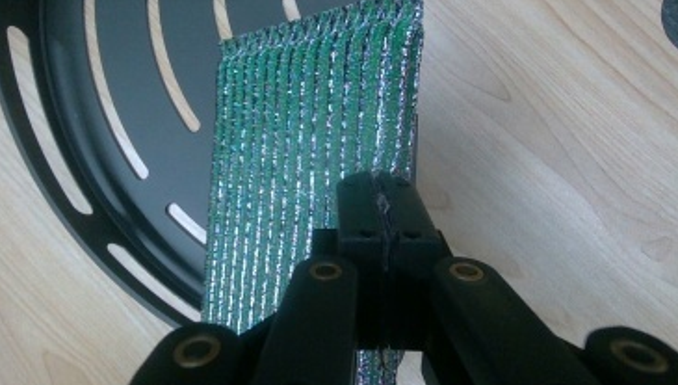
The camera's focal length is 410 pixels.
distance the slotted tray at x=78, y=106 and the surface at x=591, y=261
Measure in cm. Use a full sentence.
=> From the slotted tray at x=78, y=106 to the surface at x=591, y=261 it is 29.5 centimetres.
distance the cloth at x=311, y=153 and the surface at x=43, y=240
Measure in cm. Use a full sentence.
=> From the cloth at x=311, y=153 to the surface at x=43, y=240 it is 19.6 centimetres.
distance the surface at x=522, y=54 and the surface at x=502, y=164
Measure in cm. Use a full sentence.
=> From the surface at x=522, y=54 to the surface at x=502, y=164 it is 6.0 centimetres.
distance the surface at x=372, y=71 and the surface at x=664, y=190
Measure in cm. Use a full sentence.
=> From the surface at x=372, y=71 to the surface at x=664, y=190 it is 18.3 centimetres.
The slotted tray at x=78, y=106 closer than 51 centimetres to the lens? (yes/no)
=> yes
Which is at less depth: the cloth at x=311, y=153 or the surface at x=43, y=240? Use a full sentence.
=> For the cloth at x=311, y=153 versus the surface at x=43, y=240, closer to the camera is the cloth at x=311, y=153.
